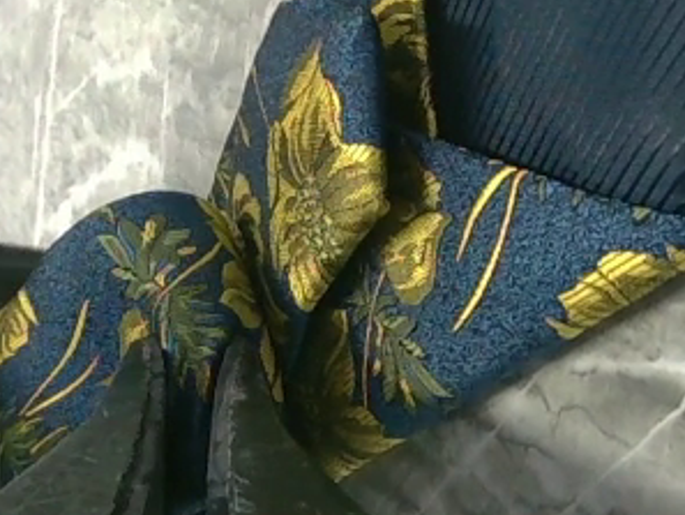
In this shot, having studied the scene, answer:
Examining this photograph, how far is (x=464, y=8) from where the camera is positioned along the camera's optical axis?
116 mm

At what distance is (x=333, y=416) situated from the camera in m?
0.14

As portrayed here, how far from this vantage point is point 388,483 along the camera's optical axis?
5.99 inches

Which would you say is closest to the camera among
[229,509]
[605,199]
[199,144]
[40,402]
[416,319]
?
[229,509]

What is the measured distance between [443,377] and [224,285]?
0.04 m

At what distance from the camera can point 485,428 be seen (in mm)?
130

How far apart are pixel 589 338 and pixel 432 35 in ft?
0.14

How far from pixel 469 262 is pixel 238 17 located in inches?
3.35

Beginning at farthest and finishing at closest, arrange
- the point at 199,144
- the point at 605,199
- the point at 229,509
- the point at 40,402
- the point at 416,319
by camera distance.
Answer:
the point at 199,144 → the point at 40,402 → the point at 416,319 → the point at 605,199 → the point at 229,509

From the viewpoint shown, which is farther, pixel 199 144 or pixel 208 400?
pixel 199 144

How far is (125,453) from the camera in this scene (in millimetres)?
93

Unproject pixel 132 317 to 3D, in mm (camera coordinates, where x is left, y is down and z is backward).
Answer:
(34, 10, -143)

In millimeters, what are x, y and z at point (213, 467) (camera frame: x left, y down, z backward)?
(14, 22, -95)

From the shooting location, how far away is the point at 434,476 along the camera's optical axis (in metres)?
0.14

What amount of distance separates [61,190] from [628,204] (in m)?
0.23

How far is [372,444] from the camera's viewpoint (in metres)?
0.14

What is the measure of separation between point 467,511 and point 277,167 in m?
0.06

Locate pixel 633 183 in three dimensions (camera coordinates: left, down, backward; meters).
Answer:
(-0.030, -0.008, -0.098)

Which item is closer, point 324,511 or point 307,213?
point 324,511

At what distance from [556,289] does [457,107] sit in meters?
0.03

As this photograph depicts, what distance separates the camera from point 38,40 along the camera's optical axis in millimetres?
298

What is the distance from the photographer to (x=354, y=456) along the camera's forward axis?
141 mm
